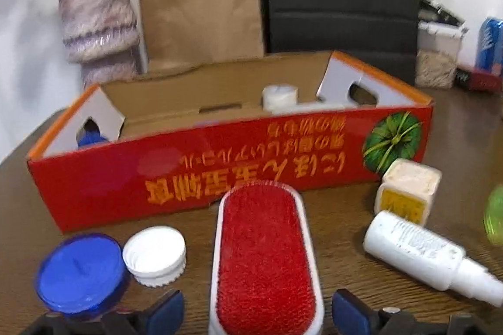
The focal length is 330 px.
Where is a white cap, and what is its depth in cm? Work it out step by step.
Position in the image: (154, 251)
Endpoints: (127, 269), (185, 243)
Size in the image = sqrt((185 - 127)^2 + (269 - 243)^2) = 64 px
Physical size ≈ 3.9 cm
Distance = focal length * physical size / size in the image = 330 * 3.9 / 64 = 20.1 cm
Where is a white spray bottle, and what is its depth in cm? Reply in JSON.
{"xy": [430, 257], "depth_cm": 16.6}
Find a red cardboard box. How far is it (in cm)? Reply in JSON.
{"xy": [216, 167], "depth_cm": 23.1}
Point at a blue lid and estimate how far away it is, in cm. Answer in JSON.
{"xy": [82, 272], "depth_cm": 18.2}
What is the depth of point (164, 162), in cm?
21.9
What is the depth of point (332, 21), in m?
0.44
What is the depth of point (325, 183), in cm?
26.2
